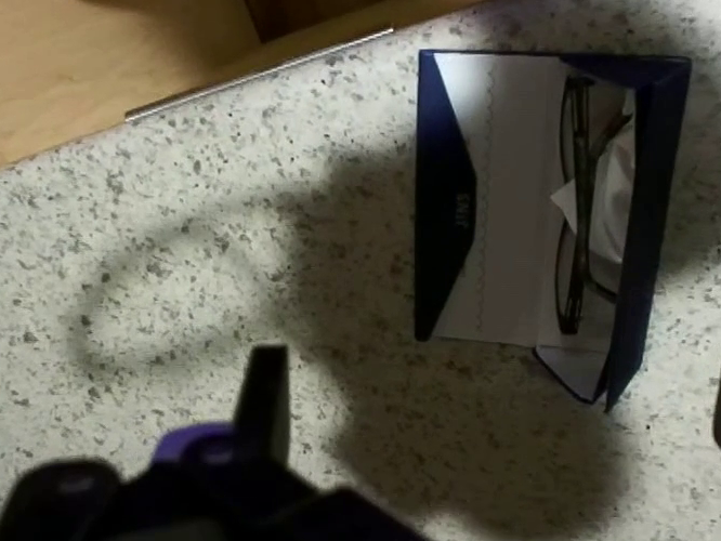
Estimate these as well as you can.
> Give me the width of the open case, please.
A) 26.3 cm
B) 12.8 cm
B) 12.8 cm
> What depth does the camera see the open case at?
A) 42.2 cm
B) 19.3 cm
A) 42.2 cm
